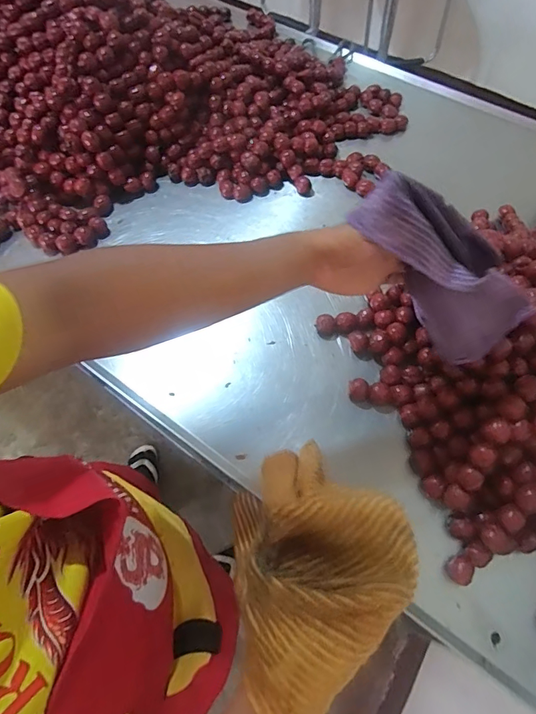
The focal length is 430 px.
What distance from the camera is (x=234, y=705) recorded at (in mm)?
405

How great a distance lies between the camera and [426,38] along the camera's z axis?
185.1 cm

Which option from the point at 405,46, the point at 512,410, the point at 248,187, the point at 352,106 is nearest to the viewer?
the point at 512,410

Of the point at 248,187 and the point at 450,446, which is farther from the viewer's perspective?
the point at 248,187

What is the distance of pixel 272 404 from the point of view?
2.460 feet

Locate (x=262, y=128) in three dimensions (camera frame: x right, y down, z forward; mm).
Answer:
(-12, -519, 929)

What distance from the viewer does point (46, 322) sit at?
0.384 m

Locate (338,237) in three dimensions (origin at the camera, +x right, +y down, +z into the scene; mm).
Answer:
(76, -129, 448)

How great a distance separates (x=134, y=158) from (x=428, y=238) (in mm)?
742

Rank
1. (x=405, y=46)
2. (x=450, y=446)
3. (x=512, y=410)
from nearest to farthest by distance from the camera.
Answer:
(x=512, y=410) → (x=450, y=446) → (x=405, y=46)

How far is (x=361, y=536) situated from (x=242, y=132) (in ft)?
2.841

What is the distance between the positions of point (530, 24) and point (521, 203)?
1664 millimetres

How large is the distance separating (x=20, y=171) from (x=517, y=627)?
1184 mm

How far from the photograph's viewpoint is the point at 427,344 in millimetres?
702

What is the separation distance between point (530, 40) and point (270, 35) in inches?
66.17

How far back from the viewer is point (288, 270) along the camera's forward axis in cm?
46.1

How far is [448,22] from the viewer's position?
1745 mm

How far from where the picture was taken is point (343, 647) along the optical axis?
358 mm

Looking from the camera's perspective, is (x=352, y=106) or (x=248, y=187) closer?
(x=248, y=187)

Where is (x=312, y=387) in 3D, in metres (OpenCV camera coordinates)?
(0.080, 0.050, 0.760)

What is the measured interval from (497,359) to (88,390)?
1.426 m

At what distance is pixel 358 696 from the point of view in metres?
1.306

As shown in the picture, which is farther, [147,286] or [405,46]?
[405,46]
